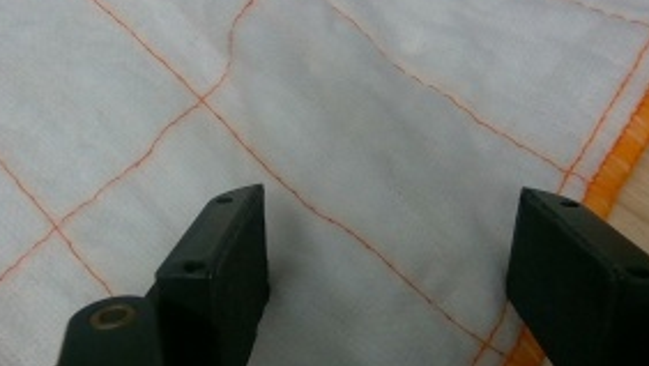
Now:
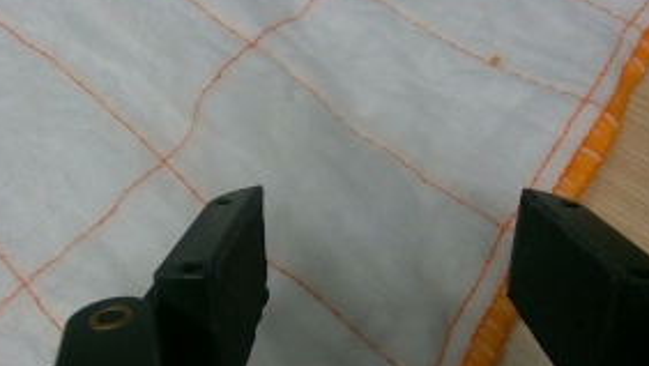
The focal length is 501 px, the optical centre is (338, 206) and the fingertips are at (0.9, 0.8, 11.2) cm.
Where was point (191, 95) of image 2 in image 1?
[224, 24]
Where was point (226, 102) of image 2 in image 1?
[261, 31]
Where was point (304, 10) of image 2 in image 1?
out of view
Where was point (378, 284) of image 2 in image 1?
[435, 234]
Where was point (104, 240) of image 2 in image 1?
[140, 183]
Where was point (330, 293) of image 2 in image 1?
[382, 243]
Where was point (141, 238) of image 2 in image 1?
[179, 182]
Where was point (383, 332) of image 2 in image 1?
[440, 286]
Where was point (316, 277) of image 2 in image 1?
[367, 225]
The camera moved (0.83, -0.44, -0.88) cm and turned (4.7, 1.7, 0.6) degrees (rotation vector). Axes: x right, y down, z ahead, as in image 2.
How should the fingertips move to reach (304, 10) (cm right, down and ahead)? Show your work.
Same point in image 1: out of view, so can't triangulate
Estimated depth: about 16.2 cm
Right of the camera = (x - centre x) * depth / focal length = (304 - 338) * 16.2 / 501 = -1.1 cm
Down from the camera = (y - centre y) * depth / focal length = (10 - 206) * 16.2 / 501 = -6.3 cm
From the fingertips = (right, down, depth) - fingertips = (-1.1, -6.3, 16.2) - (0.9, 0.8, 11.2) = (-2.0, -7.1, 5.0) cm
Is that point where the fingertips would close? no
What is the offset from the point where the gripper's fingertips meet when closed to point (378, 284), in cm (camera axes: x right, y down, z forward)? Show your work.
Same point in image 1: (435, 234)
Lens distortion: small
Corrected for the turn = (435, 234) rotated by (-4.7, -1.7, -0.6) degrees = (421, 274)
Shift in x = 421 - 378 = 43 px
Pixels from centre = 421 - 338 = 83 px
Depth = (focal length * move right - pixels from centre * move ahead) / shift = (501 * 0.83 - 83 * (-0.88)) / 43 = (415.83 - (-73.04)) / 43 = 488.87 / 43 = 11.4 cm
Right of the camera = (x - centre x) * depth / focal length = (378 - 338) * 11.4 / 501 = 0.9 cm
Down from the camera = (y - centre y) * depth / focal length = (284 - 206) * 11.4 / 501 = 1.8 cm
From the fingertips = (right, down, depth) - fingertips = (0.9, 1.8, 11.4) - (0.9, 0.8, 11.2) = (0.0, 1.0, 0.2) cm
Is that point where the fingertips would close? yes
